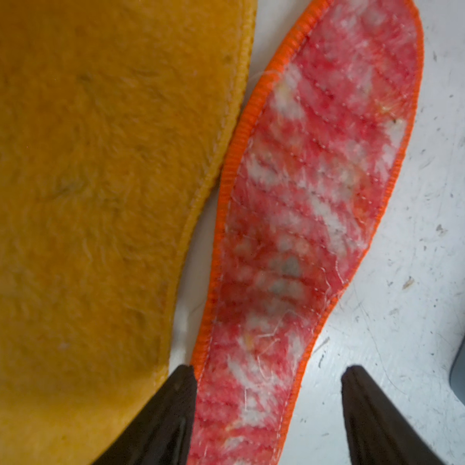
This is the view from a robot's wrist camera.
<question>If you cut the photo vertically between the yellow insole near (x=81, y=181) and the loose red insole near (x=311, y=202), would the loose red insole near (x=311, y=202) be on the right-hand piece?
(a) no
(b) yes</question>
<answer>(b)</answer>
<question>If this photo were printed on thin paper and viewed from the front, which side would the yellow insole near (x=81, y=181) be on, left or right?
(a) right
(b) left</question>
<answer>(b)</answer>
